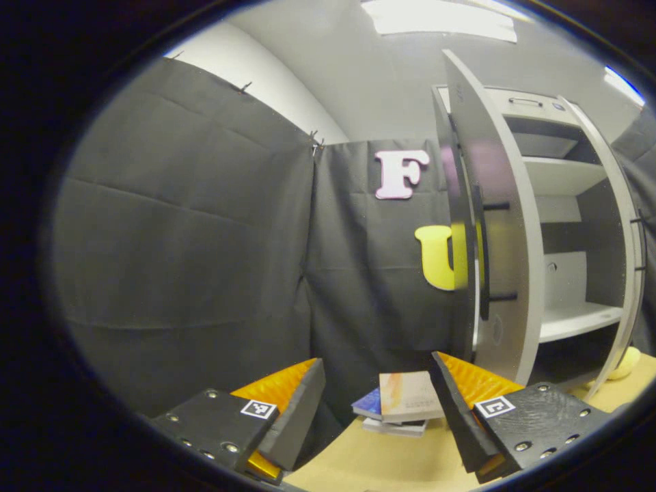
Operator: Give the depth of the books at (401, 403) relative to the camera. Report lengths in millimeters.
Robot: ~452 mm
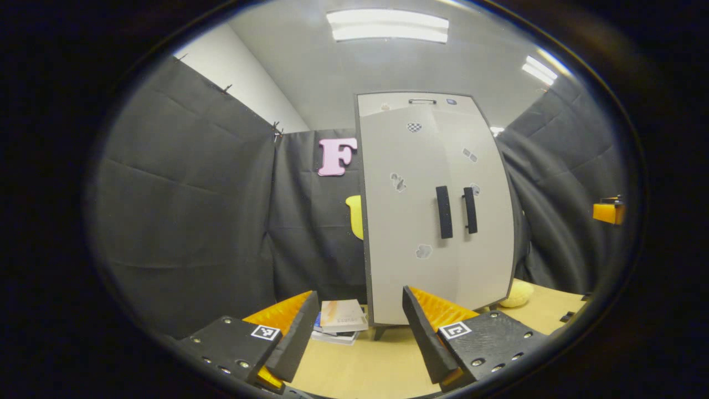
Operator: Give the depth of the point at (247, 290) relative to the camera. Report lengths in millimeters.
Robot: ~673 mm
